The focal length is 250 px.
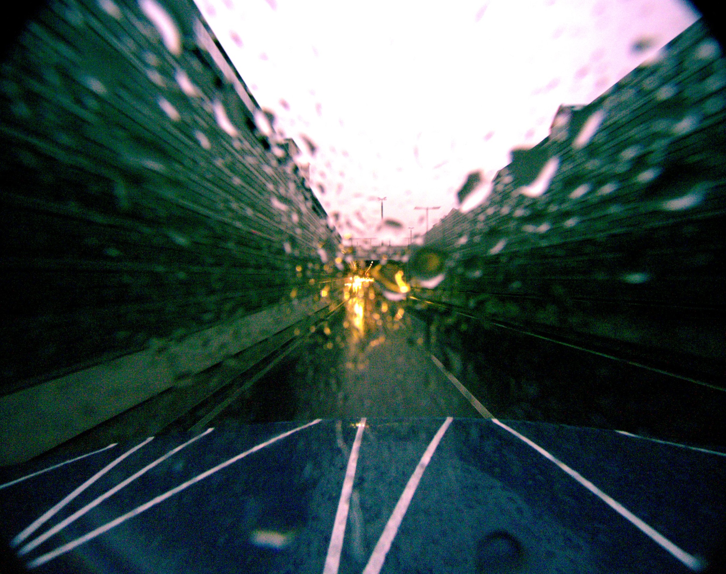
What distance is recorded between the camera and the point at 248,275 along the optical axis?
618 centimetres

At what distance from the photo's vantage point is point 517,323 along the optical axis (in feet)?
29.8

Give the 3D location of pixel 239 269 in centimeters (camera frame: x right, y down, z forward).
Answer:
(-280, -46, 571)

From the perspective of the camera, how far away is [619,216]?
18.0 feet

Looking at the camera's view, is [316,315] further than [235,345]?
Yes

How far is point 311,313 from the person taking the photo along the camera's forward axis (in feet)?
41.9

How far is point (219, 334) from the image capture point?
4854 mm

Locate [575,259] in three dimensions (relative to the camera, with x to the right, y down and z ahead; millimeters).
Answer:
(5544, -809, 6709)

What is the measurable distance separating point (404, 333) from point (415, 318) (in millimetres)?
3952

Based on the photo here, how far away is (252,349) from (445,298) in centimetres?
1397

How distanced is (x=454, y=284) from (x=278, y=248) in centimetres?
1143

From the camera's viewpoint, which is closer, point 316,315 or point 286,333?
point 286,333

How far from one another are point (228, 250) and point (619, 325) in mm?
8275

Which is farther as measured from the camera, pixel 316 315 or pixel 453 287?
pixel 453 287

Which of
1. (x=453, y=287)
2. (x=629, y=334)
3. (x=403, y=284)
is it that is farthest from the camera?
(x=403, y=284)

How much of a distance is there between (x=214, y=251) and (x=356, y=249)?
2891 centimetres

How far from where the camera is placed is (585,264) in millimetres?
6394

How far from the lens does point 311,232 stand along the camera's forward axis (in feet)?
43.2

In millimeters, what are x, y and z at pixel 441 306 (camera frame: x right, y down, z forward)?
(4999, 1096, 16522)

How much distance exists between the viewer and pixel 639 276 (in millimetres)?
5131

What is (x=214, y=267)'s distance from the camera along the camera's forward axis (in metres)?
4.78

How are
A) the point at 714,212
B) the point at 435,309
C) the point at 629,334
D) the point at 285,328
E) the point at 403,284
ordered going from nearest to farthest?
the point at 714,212 → the point at 629,334 → the point at 285,328 → the point at 435,309 → the point at 403,284

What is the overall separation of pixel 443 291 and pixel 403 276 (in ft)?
59.3
